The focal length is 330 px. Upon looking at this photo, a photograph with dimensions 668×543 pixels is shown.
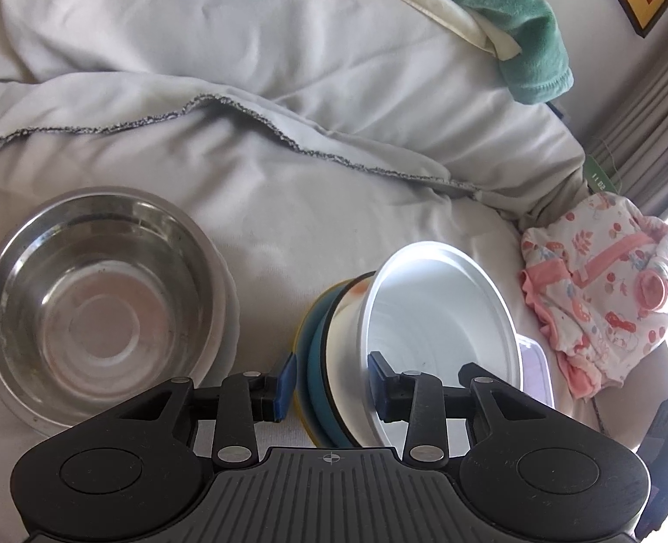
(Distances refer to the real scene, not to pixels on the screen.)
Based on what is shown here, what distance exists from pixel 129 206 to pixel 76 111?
0.831 feet

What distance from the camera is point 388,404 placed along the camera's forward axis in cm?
10.0

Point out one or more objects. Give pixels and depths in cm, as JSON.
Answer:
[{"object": "white plastic bowl", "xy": [438, 324], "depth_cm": 19.9}]

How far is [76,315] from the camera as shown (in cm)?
18.0

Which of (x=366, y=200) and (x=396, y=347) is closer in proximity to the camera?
(x=396, y=347)

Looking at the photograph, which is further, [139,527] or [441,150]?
[441,150]

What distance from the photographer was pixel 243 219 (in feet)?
1.005

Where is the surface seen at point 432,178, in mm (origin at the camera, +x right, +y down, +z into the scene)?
(157, -150, 494)

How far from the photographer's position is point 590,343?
441 millimetres

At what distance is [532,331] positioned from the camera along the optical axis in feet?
1.499

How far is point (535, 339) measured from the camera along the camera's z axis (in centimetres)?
45.1

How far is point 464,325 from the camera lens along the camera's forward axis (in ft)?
0.644

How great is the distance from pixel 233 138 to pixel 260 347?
0.868 ft

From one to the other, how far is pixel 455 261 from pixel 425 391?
0.358 ft

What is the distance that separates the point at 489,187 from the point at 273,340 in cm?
60.5

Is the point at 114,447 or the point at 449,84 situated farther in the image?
the point at 449,84

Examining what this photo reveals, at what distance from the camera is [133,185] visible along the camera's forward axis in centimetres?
27.0

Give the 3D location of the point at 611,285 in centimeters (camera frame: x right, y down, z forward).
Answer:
(55.5, 2.3, 47.7)
